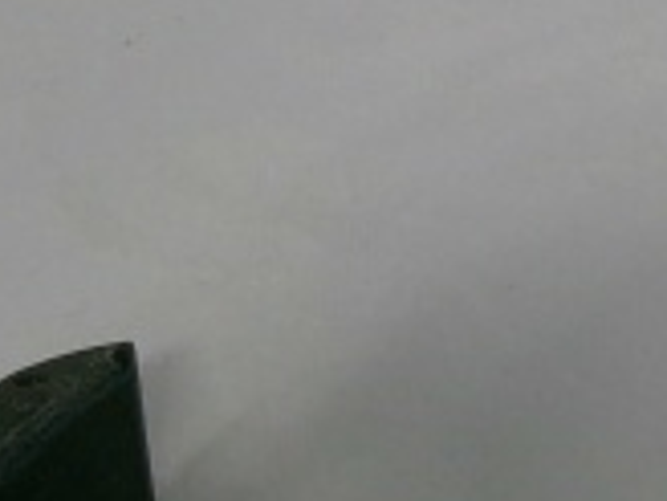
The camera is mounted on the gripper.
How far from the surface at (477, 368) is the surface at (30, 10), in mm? Roughly 90 millimetres.
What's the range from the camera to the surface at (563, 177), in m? Roughly 0.12 metres.
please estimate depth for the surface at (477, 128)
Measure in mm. Roughly 124 millimetres.
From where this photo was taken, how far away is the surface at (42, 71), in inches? Roughly 6 inches.
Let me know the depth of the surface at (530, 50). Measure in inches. Roughly 5 inches.
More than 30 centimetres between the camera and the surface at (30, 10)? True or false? False.
